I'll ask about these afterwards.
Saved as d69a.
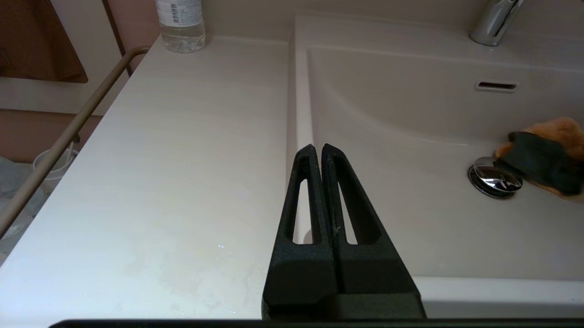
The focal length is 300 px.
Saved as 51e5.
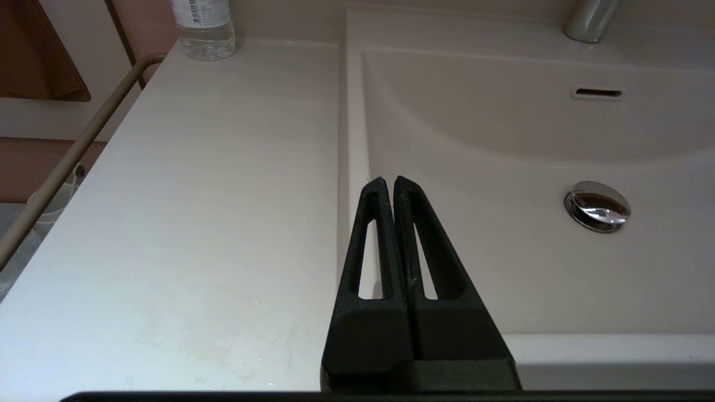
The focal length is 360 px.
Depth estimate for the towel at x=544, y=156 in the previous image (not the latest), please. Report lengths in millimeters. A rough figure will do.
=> 421
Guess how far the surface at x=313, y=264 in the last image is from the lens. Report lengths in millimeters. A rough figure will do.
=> 275
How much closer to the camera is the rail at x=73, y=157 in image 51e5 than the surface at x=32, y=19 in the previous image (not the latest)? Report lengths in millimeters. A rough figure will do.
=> 115
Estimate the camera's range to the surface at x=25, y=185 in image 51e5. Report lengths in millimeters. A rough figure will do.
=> 716
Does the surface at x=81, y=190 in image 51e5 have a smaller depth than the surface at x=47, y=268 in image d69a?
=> no
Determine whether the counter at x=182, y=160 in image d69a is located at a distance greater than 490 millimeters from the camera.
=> no
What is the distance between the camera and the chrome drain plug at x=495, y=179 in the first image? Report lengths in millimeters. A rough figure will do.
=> 416
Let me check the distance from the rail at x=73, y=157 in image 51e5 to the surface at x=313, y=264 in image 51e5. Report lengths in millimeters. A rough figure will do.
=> 275
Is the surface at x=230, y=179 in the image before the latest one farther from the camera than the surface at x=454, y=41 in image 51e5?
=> no
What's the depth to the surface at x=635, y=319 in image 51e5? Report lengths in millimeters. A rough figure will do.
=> 335
